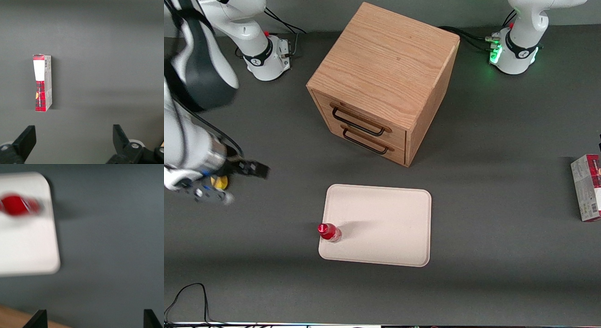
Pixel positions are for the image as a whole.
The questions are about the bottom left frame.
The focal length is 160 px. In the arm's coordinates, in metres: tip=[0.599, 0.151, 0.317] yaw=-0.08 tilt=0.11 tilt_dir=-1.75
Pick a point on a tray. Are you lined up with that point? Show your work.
Tray: at (12, 252)
Going straight down, the gripper lands at: (101, 248)
Error right in the image ≈ -0.260 m
Error up in the image ≈ -0.006 m
Image right, in the arm's axes = (cos(yaw), sin(yaw)) = (cos(-0.08), sin(-0.08)) = (0.997, -0.080)
Image up, in the arm's axes = (-sin(yaw), cos(yaw)) = (0.080, 0.997)
Move = error right * image right + error up * image up = -0.260 * (0.997, -0.080) + (-0.006) * (0.080, 0.997) = (-0.260, 0.015) m
New position = tip + move = (0.599, 0.151) + (-0.260, 0.015) = (0.339, 0.166) m
Length of the move = sqrt((-0.260)^2 + 0.015^2) = 0.260 m
Lined up (within 0.02 m)? 0.260 >= 0.02, so no
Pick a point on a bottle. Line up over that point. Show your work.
Bottle: at (10, 204)
Going straight down, the gripper lands at: (101, 248)
Error right in the image ≈ -0.173 m
Error up in the image ≈ 0.117 m
Image right, in the arm's axes = (cos(yaw), sin(yaw)) = (cos(-0.08), sin(-0.08)) = (0.997, -0.080)
Image up, in the arm's axes = (-sin(yaw), cos(yaw)) = (0.080, 0.997)
Move = error right * image right + error up * image up = -0.173 * (0.997, -0.080) + 0.117 * (0.080, 0.997) = (-0.163, 0.130) m
New position = tip + move = (0.599, 0.151) + (-0.163, 0.130) = (0.436, 0.281) m
Length of the move = sqrt((-0.163)^2 + 0.130^2) = 0.208 m
Lined up before moving (within 0.02 m)? 0.208 >= 0.02, so no
